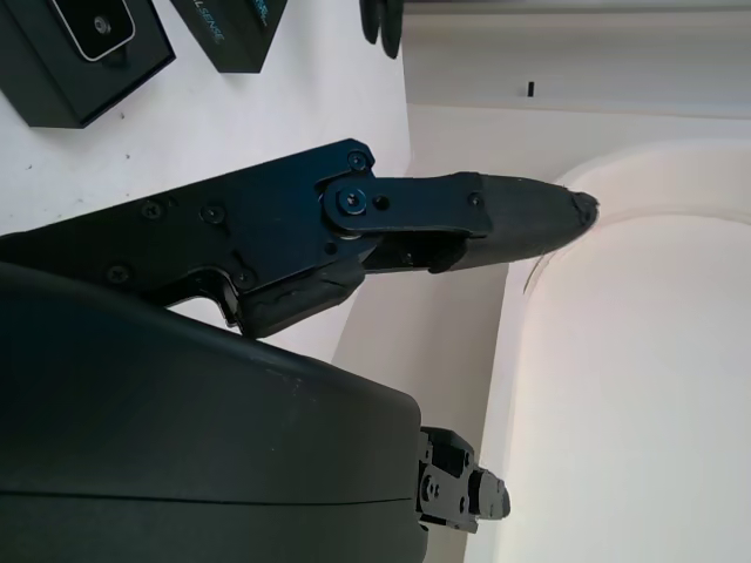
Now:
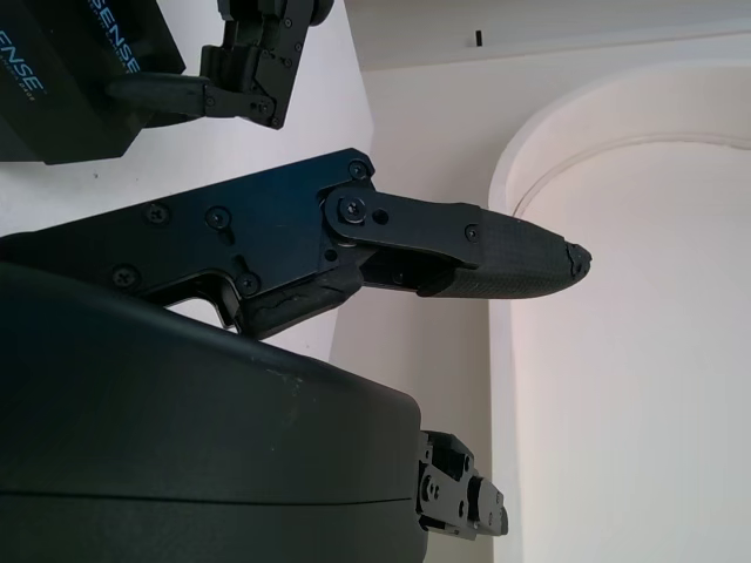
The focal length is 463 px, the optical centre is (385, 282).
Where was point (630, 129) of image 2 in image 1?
[670, 197]
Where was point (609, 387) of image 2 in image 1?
[611, 455]
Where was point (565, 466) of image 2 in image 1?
[552, 529]
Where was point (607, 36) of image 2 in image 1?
[659, 104]
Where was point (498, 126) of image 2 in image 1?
[537, 175]
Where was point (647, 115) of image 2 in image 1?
[689, 186]
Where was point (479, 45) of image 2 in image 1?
[530, 95]
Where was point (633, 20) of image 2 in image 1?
[687, 92]
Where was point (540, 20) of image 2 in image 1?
[594, 80]
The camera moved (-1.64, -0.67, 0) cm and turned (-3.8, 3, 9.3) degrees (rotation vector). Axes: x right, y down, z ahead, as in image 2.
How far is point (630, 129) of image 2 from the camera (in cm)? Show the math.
Match in image 1: (670, 197)
Lens distortion: small
With the camera's turn undone = (670, 197) rotated by (3.8, -3, -9.3) degrees = (623, 125)
Parallax in x = 623 - 630 = -7 px, too small to triangulate
Depth by eye ≈ 104.5 cm
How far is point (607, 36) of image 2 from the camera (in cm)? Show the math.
Match in image 1: (659, 104)
Lens distortion: small
With the camera's turn undone = (659, 104) rotated by (3.8, -3, -9.3) degrees = (601, 33)
Parallax in x = 601 - 607 = -6 px, too small to triangulate
Depth by eye ≈ 129.6 cm
